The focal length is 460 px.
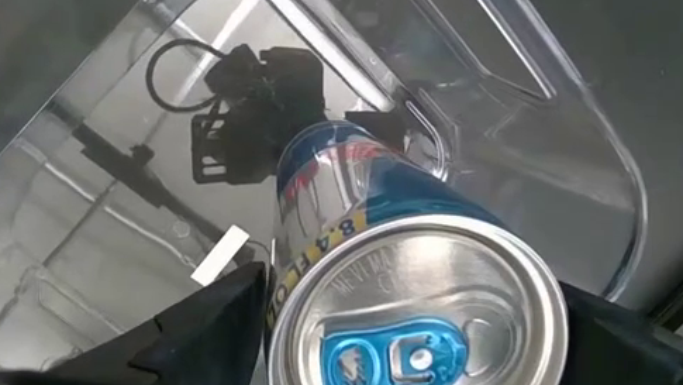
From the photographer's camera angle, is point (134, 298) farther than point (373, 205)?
Yes

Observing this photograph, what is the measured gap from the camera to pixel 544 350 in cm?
8.1

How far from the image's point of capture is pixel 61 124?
7.51 inches

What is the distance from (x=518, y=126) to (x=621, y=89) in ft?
0.176

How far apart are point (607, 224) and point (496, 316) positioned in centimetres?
19.0

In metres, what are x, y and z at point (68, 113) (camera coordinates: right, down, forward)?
(-0.113, -0.033, 0.190)

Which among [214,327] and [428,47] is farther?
[428,47]

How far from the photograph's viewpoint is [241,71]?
194mm

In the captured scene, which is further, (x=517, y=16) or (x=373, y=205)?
(x=517, y=16)

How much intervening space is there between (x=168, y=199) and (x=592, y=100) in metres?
0.202

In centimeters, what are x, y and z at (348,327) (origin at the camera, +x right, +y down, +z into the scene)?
(0.1, 2.3, 7.9)

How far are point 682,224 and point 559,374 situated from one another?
21.3cm

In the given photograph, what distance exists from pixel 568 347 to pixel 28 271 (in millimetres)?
218

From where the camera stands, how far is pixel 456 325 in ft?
0.263

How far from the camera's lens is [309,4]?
0.191 m

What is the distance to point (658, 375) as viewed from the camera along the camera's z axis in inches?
2.37

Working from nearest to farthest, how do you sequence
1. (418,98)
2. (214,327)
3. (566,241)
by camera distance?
(214,327), (418,98), (566,241)

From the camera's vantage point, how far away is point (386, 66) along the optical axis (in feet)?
0.661

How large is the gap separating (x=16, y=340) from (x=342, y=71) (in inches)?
7.65

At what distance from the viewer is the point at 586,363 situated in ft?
0.248

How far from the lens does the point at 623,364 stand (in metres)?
0.067

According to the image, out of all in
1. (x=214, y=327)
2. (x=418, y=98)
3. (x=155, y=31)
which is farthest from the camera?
(x=418, y=98)

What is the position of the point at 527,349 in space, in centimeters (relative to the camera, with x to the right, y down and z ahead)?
(3.3, 2.8, 8.1)
